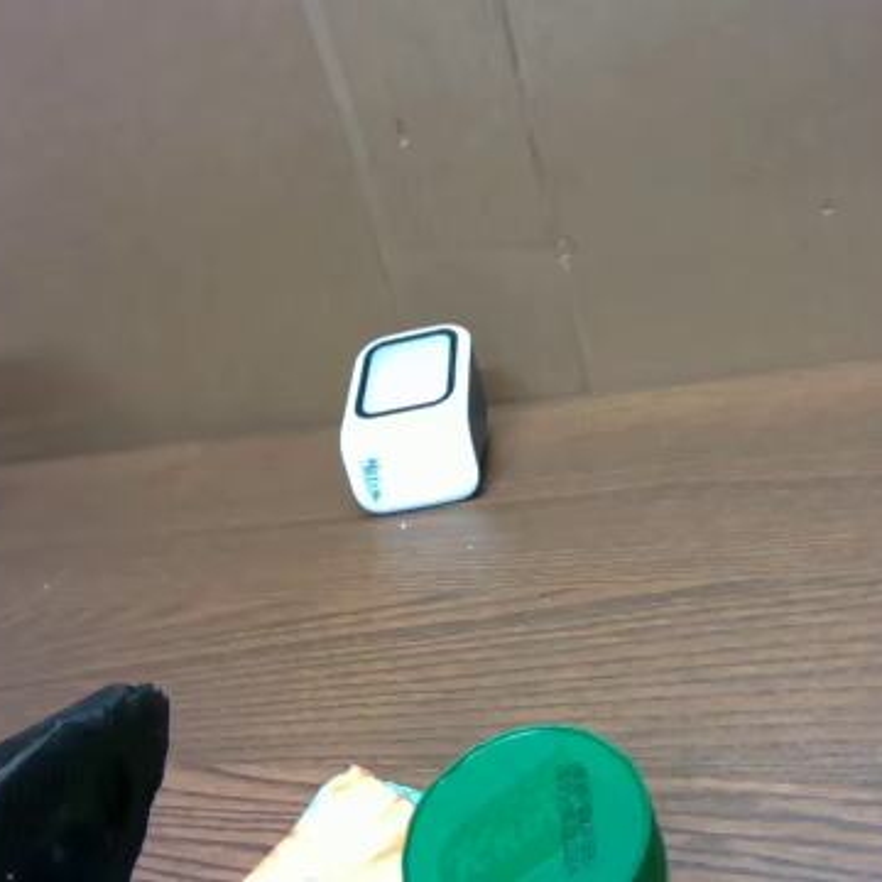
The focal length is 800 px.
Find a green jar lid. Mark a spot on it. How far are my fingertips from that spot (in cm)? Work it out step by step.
Where the fingertips would meet: at (544, 730), depth ≈ 9.5 cm
Green jar lid: at (535, 812), depth ≈ 20.4 cm
Ahead = object depth - fingertip depth = 20.4 - 9.5 = 10.9 cm
Right of the fingertips ≈ -0.3 cm
Down from the fingertips ≈ 6.2 cm
Straight-line distance = √(ahead² + right² + down²) = √(10.9² + (-0.3)² + 6.2²) = 12.5 cm
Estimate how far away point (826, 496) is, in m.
0.443
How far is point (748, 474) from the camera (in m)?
0.483
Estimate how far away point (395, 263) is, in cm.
64.5
